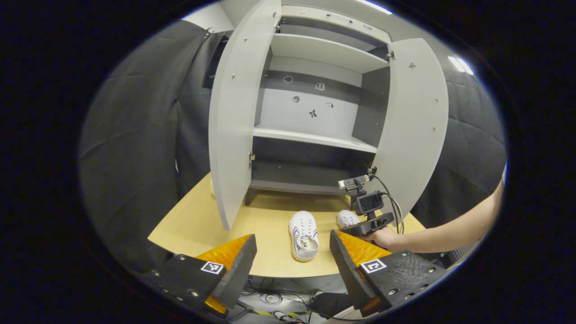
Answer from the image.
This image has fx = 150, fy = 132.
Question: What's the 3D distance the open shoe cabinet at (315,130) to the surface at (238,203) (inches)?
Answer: 20.4 in.

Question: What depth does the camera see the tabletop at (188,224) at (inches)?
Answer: 15.0 in.

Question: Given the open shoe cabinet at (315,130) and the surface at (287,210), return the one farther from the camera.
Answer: The open shoe cabinet at (315,130).

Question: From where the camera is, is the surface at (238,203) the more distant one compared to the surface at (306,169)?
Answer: No.

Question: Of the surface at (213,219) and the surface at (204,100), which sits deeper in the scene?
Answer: The surface at (204,100).

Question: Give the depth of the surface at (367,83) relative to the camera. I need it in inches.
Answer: 20.1 in.

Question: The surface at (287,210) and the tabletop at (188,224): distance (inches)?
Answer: 15.9 in.

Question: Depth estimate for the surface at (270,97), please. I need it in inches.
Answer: 23.5 in.

